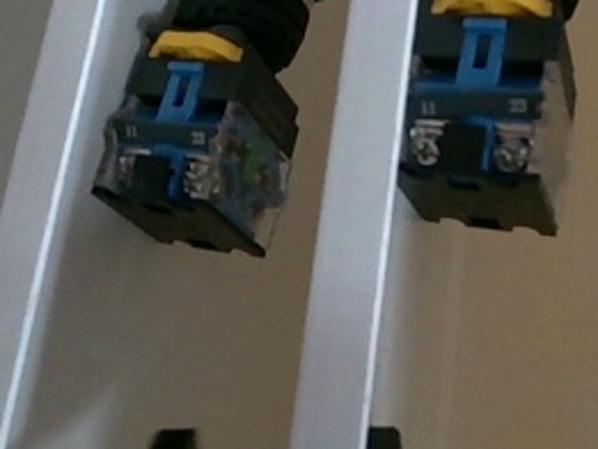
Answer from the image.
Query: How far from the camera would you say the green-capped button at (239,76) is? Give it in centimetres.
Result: Around 18.9 cm
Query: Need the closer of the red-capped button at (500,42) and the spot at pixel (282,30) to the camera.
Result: The red-capped button at (500,42)
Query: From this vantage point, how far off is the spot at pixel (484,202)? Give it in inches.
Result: Around 6.5 in
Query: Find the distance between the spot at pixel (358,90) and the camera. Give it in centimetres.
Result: Around 15.6 cm
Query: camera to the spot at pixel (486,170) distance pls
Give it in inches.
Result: Around 6.2 in
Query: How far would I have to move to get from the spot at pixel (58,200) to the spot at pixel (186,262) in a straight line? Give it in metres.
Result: Around 0.046 m
